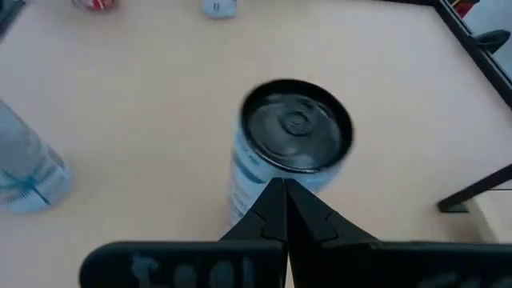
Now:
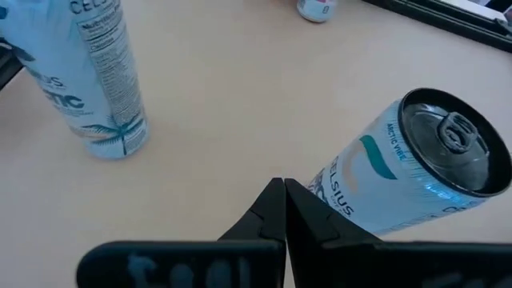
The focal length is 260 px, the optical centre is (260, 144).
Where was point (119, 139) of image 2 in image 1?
[32, 192]
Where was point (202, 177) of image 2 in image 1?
[134, 204]
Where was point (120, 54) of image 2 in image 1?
out of view
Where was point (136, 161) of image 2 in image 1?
[64, 206]
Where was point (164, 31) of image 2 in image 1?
[78, 68]
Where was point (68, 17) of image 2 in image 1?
out of view
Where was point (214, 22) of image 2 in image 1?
[129, 46]
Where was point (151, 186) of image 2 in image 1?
[83, 226]
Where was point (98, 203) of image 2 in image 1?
[27, 259]
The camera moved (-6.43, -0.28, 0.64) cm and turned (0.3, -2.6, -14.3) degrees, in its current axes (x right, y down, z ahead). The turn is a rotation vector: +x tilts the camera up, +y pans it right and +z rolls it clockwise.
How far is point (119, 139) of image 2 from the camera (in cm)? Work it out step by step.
Same point in image 1: (32, 192)
Lens distortion: small
Corrected for the turn = (32, 192) rotated by (-0.3, 2.6, 14.3) degrees = (47, 137)
Shift in x = 47 − 119 = -72 px
Pixels from centre = 47 − 260 = -213 px
Depth = (focal length × move right − pixels from centre × move ahead) ÷ shift = (260 × (-6.43) − (-213) × 0.64) ÷ (-72) = (-1671.8 − (-136.32)) ÷ (-72) = -1535.48 ÷ (-72) = 21.3 cm
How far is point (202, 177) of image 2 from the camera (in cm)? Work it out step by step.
Same point in image 1: (134, 204)
Lens distortion: small
Corrected for the turn = (134, 204) rotated by (-0.3, 2.6, 14.3) degrees = (137, 173)
Shift in x = 137 − 202 = -65 px
Pixels from centre = 137 − 260 = -123 px
Depth = (focal length × move right − pixels from centre × move ahead) ÷ shift = (260 × (-6.43) − (-123) × 0.64) ÷ (-65) = (-1671.8 − (-78.72)) ÷ (-65) = -1593.08 ÷ (-65) = 24.5 cm
